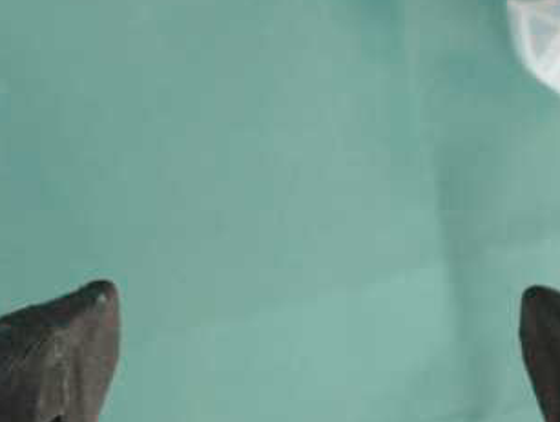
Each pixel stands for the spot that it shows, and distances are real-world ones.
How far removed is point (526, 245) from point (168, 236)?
142 mm

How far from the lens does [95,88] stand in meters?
0.415

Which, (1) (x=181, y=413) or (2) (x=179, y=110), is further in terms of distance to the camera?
(1) (x=181, y=413)

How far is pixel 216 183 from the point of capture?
0.433 metres

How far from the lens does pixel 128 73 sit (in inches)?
16.32

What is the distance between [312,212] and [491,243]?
2.91 inches

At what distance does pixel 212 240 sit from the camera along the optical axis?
0.440 metres

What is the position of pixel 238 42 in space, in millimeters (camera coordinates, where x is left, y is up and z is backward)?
(15, 60, -417)

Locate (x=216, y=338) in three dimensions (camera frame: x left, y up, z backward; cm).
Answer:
(2.5, -5.0, -45.4)

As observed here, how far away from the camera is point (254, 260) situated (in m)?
0.445

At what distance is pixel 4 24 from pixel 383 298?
0.176 metres

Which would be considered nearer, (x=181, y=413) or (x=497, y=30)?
(x=497, y=30)

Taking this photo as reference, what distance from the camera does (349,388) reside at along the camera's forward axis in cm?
47.0

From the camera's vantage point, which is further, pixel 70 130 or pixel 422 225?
pixel 422 225

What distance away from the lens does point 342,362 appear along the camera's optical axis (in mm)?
465

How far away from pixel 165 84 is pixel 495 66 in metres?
0.123

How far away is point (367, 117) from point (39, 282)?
137mm

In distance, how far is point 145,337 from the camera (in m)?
0.449

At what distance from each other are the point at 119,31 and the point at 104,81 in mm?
18

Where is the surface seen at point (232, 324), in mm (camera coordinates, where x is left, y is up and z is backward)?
(18, -44, -453)

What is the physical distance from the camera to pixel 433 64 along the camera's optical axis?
43.0 cm
